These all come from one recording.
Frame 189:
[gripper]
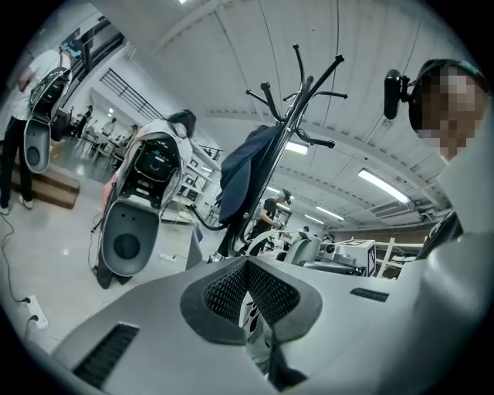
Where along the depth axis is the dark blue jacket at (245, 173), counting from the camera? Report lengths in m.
Roughly 0.23 m.

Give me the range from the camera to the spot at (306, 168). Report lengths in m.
The spot at (306, 168) sits about 2.97 m away.

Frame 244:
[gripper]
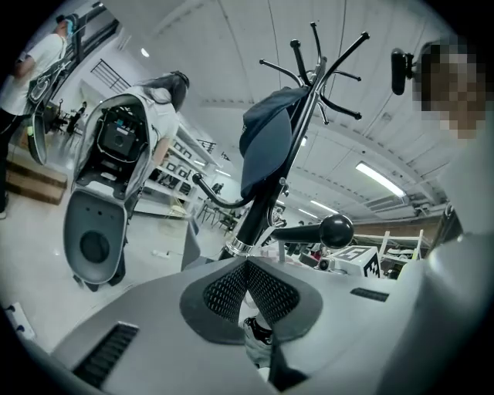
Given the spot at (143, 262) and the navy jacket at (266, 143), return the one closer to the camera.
Pretty sure it's the navy jacket at (266, 143).

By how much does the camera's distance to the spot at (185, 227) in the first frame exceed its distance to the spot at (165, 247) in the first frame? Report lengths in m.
The spot at (185, 227) in the first frame is farther by 1.16 m.

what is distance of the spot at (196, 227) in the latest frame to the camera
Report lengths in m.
It's 1.02 m away.

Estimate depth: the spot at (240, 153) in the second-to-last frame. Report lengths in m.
0.25 m or so.

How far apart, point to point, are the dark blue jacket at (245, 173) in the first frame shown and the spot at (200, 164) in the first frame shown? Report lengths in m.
Roughly 3.03 m in a straight line.

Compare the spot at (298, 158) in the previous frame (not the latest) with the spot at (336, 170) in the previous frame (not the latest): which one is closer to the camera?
I'd say the spot at (336, 170) in the previous frame (not the latest).

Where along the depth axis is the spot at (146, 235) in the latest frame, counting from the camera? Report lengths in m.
It's roughly 1.44 m from the lens.

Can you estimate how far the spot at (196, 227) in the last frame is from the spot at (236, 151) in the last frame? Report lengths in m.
That's roughly 3.65 m.

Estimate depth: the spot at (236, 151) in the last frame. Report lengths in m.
It's roughly 4.05 m from the lens.

